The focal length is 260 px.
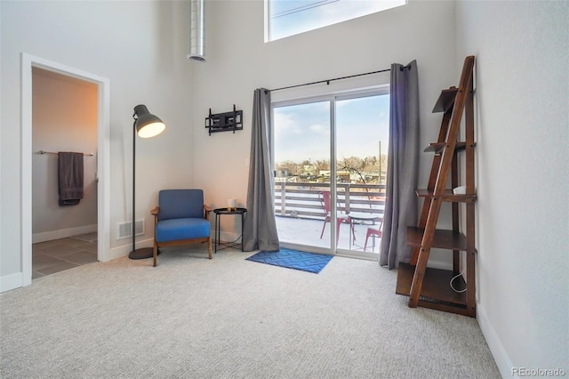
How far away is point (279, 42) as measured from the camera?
134 inches

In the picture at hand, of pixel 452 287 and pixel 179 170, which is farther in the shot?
pixel 179 170

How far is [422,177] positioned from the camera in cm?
268

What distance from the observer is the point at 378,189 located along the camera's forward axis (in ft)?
9.80

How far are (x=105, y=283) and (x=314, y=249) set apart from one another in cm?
227

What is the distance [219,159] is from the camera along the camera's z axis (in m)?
3.89

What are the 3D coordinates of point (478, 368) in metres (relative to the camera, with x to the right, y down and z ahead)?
(1.01, 0.93, 1.32)

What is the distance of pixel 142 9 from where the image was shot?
11.0 ft

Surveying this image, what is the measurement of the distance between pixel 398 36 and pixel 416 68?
1.46 ft

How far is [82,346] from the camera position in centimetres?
149

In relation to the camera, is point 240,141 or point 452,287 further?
point 240,141

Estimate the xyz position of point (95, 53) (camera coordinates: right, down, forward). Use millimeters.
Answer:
(-2120, -1521, 2861)

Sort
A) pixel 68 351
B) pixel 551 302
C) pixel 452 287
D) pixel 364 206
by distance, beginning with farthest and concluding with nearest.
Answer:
pixel 364 206
pixel 452 287
pixel 68 351
pixel 551 302

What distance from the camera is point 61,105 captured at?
405cm

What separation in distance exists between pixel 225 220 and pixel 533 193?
347 centimetres

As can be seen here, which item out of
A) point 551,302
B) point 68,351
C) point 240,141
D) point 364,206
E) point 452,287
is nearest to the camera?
point 551,302

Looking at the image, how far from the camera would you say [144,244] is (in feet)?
11.3

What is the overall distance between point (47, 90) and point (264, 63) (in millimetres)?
3370

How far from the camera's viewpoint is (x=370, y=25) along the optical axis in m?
2.89

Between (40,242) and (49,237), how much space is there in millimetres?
148

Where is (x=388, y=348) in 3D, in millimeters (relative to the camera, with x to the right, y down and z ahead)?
(603, 923, 1483)

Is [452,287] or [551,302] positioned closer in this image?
[551,302]

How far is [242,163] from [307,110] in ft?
3.86
